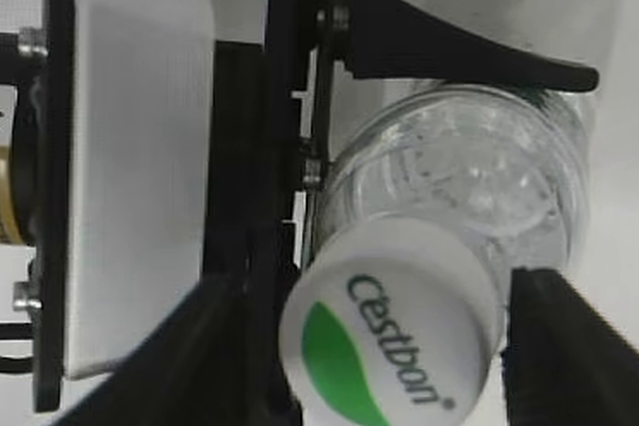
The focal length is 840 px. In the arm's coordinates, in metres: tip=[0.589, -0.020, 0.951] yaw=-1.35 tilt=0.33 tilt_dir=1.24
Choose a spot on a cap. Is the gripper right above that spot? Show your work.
Cap: pixel (392, 352)
Spot straight below the gripper: (377, 333)
Gap right in the picture ≈ 0.004 m
Gap up in the picture ≈ 0.000 m
Picture right, in the arm's axes = (cos(yaw), sin(yaw)) = (cos(-1.35), sin(-1.35)) = (0.219, -0.976)
Picture up, in the arm's axes = (-sin(yaw), cos(yaw)) = (0.976, 0.219)
Move = gap right · picture right + gap up · picture up = 0.004 · (0.219, -0.976) + 0.000 · (0.976, 0.219) = (0.001, -0.004) m
Target = tip + move = (0.589, -0.020) + (0.001, -0.004) = (0.590, -0.024) m
Distance to move = √(0.001² + (-0.004)²) = 0.004 m
Lined up (within 0.02 m)? 0.004 < 0.02, so yes
